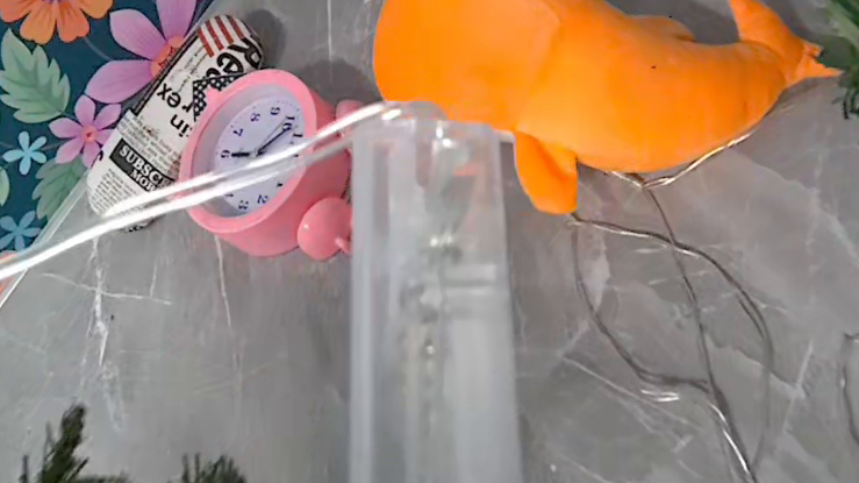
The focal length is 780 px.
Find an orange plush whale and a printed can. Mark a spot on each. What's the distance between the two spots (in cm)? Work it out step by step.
Orange plush whale: at (570, 50), depth ≈ 37.1 cm
Printed can: at (170, 122), depth ≈ 53.6 cm
Difference in the image plane ≈ 24.3 cm
Depth difference = 53.6 - 37.1 = 16.5 cm
Total distance = √(difference in the image plane² + depth difference²) = √(24.3² + 16.5²) = 29.4 cm
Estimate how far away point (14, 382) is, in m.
0.549
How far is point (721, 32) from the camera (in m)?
0.421
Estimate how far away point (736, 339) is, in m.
0.357
